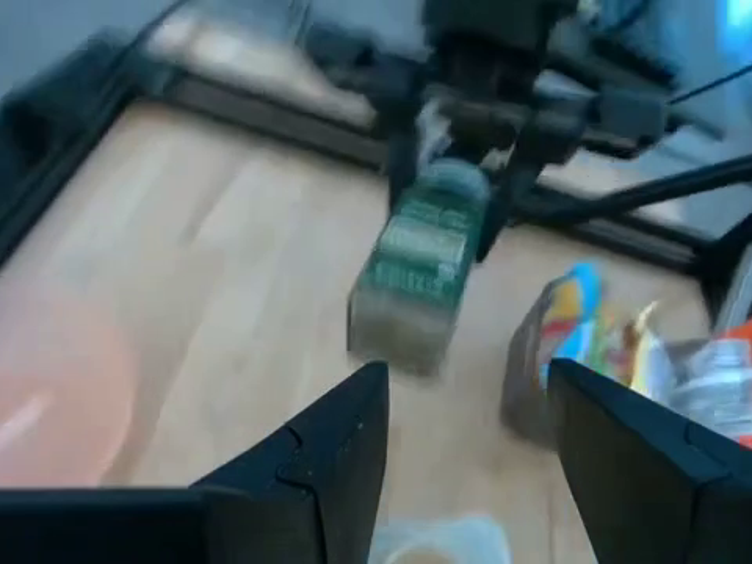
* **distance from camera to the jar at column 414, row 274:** 20.3 cm
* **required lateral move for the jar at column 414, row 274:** left
